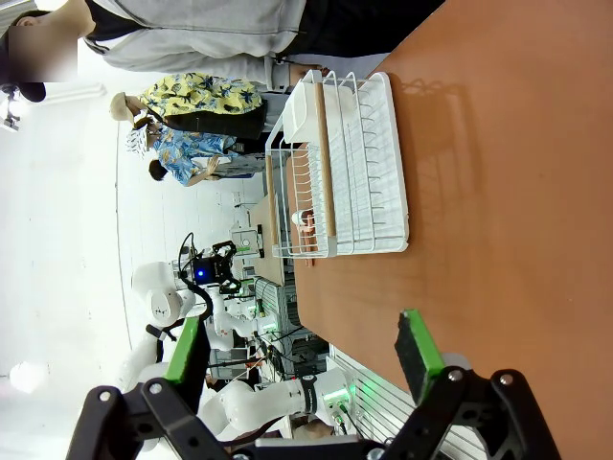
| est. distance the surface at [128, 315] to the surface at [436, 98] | 3.89 m |
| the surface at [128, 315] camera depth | 3.49 m |
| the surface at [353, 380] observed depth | 1.02 m |
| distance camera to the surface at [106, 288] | 3.43 m |
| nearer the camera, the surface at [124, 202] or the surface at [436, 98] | the surface at [436, 98] |
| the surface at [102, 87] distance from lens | 3.46 m |
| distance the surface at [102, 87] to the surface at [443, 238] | 4.43 m |
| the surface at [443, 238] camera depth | 0.49 m |
